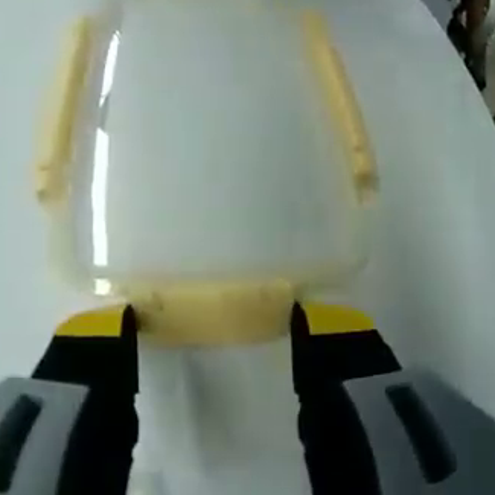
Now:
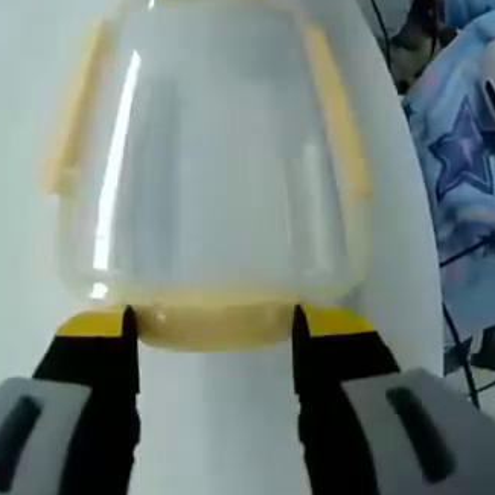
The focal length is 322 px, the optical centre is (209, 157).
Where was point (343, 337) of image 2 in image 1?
on the gripper
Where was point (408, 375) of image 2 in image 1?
on the gripper
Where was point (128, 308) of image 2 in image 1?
on the gripper
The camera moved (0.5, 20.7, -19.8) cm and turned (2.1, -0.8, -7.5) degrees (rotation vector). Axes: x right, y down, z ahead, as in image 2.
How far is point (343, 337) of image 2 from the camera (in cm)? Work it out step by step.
Same point in image 1: it moves with the camera, so can't triangulate
Depth ≈ 7.5 cm
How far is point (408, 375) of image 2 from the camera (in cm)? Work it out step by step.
Same point in image 1: it moves with the camera, so can't triangulate
Depth ≈ 5.0 cm
